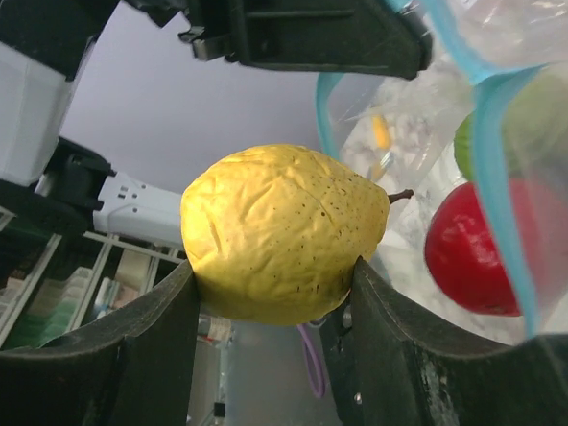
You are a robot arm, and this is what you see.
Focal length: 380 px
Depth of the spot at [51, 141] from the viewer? ~14 in
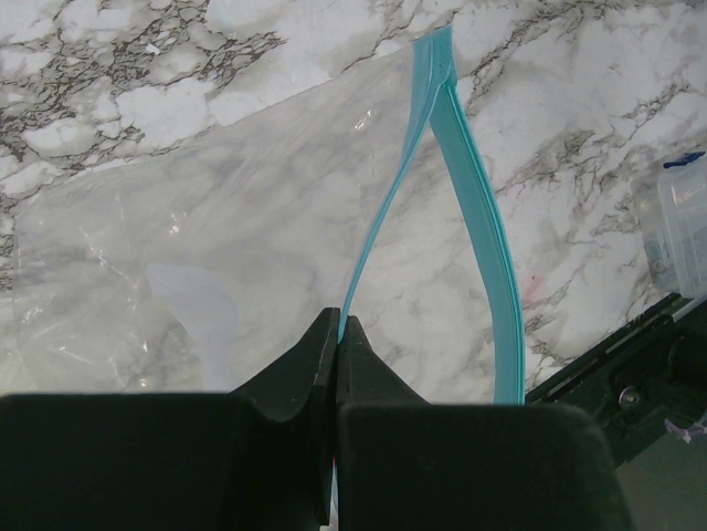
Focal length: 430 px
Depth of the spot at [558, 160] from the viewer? ~16 in
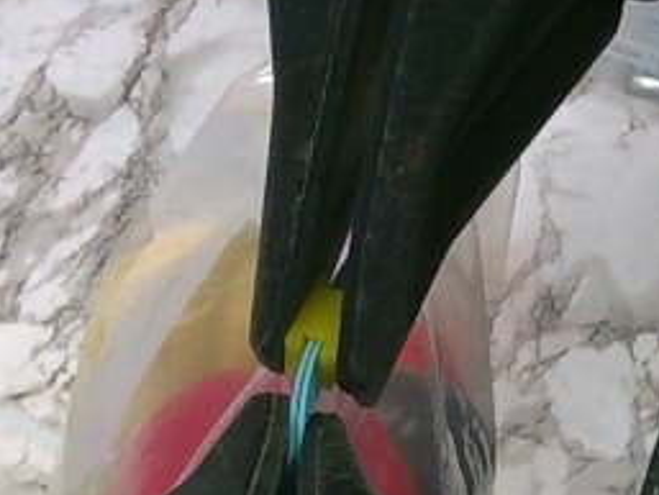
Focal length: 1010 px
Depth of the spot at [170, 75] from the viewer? ~21 in
